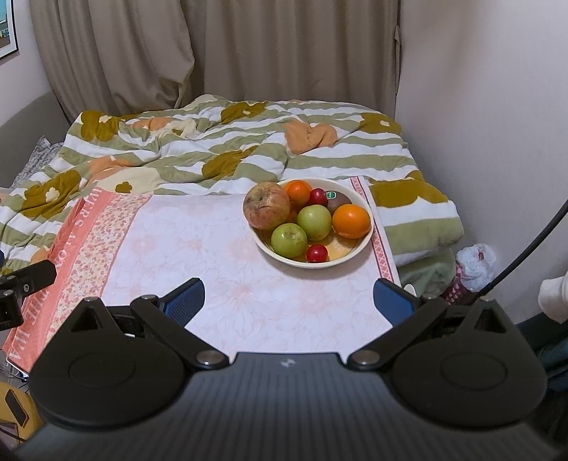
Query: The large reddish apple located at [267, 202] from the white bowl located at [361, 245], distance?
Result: about 5.9 in
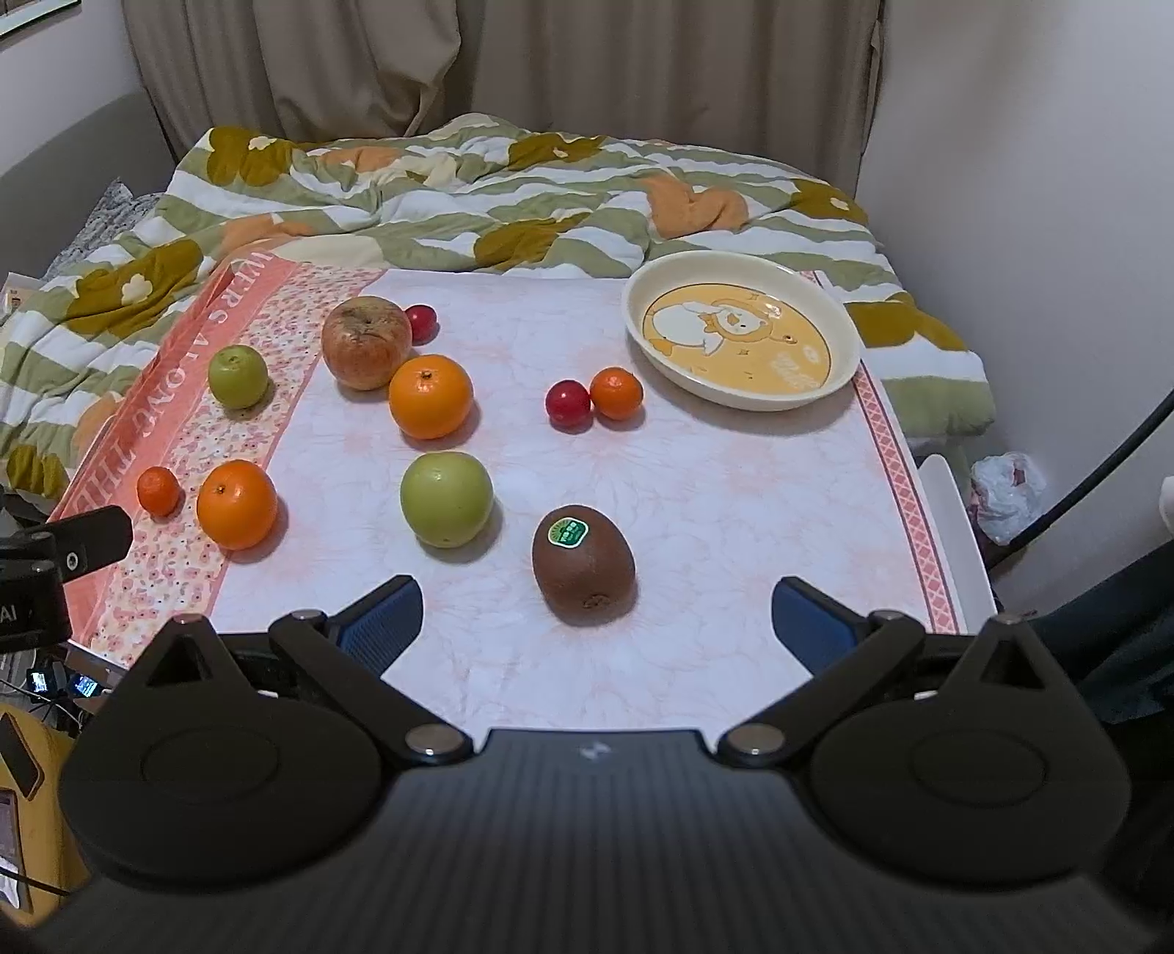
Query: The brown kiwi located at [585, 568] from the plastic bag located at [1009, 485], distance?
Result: about 31.1 in
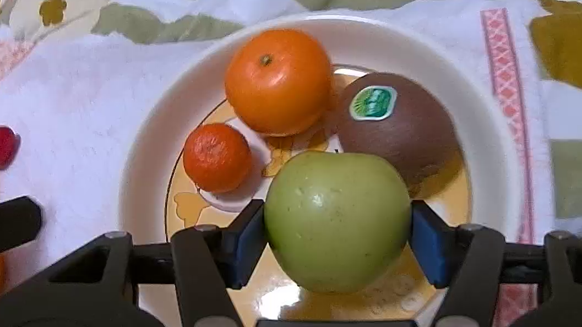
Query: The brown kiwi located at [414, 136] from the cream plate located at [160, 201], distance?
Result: about 5.6 in
